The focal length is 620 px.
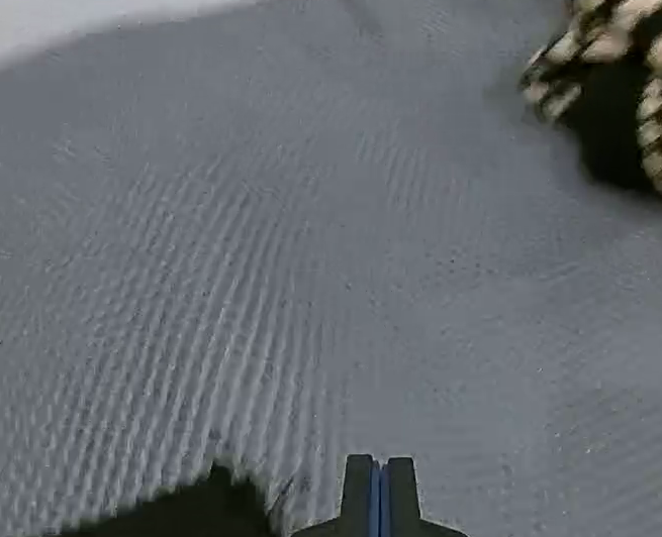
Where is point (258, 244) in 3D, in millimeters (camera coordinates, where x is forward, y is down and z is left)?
(265, -10, 31)

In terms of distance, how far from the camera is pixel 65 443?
206mm

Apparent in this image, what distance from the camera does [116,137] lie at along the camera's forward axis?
0.342 meters

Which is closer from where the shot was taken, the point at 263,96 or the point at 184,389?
the point at 184,389

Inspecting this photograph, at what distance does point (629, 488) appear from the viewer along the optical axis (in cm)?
19.3

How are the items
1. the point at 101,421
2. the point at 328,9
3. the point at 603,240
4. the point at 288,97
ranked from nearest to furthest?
the point at 101,421
the point at 603,240
the point at 288,97
the point at 328,9

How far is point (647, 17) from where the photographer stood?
0.305 meters

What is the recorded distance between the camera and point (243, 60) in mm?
397

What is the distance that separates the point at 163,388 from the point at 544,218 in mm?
191

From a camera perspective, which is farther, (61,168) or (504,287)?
(61,168)

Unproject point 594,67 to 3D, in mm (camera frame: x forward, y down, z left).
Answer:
(338, -124, -155)

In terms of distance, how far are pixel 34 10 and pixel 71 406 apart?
40.7 centimetres

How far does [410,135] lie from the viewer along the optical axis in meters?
0.336

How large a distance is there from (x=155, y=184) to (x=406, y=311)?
0.144 m

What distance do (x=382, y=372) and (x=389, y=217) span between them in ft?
0.291

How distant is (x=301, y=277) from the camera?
0.255 m

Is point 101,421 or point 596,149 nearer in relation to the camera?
point 101,421

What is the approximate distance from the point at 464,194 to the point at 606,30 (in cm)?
15.2

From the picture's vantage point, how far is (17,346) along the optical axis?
0.243m

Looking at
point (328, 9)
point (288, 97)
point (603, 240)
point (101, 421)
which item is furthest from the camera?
point (328, 9)

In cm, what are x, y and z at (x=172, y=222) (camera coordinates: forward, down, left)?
(28.1, -2.2, 7.3)

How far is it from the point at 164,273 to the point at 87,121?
0.530 feet

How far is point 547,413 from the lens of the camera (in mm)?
215
